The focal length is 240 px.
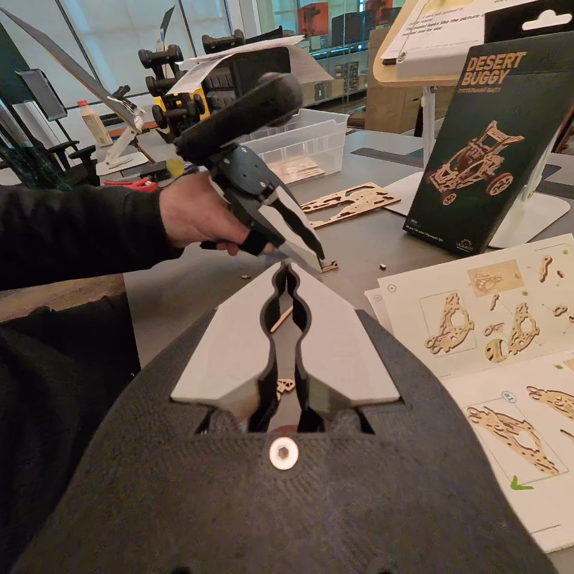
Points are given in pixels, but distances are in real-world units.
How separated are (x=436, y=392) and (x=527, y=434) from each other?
15.6 centimetres

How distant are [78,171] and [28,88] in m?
0.74

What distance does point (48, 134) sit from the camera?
3257 mm

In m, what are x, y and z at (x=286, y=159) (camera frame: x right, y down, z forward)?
(-0.001, -0.250, 0.472)

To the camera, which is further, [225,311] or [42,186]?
[42,186]

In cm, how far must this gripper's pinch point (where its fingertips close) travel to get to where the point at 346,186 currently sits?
38.8

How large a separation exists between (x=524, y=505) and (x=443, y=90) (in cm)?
423.1

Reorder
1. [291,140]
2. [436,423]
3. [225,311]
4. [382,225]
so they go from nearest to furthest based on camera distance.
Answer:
[436,423] < [225,311] < [382,225] < [291,140]

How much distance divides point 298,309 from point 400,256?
24.4cm

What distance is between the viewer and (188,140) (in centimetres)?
22.0

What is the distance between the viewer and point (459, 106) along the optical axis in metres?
0.24

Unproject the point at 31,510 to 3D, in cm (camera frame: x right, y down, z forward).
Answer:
(-14.6, 12.8, 13.8)

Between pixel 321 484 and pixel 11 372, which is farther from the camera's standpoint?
pixel 11 372

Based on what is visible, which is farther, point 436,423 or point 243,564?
point 436,423

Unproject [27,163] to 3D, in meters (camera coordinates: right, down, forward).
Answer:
(-1.520, -0.726, 1.411)

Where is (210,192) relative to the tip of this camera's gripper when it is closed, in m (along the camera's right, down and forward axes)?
(-0.080, -0.084, 0.099)

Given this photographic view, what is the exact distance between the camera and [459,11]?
0.28 meters

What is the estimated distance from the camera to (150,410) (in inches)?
2.38

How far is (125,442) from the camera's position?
0.178 ft

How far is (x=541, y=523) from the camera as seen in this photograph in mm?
126

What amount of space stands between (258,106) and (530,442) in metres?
0.30

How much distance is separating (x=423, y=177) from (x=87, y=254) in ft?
1.28

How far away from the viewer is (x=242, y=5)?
12.548 feet

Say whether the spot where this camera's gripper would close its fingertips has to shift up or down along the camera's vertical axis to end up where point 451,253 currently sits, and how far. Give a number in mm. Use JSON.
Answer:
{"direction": "up", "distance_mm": 25}

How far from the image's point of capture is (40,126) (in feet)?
10.31

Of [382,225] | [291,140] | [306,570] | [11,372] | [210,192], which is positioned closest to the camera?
[306,570]

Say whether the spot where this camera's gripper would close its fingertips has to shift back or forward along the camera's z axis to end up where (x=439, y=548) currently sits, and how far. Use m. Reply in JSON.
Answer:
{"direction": "back", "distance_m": 0.114}
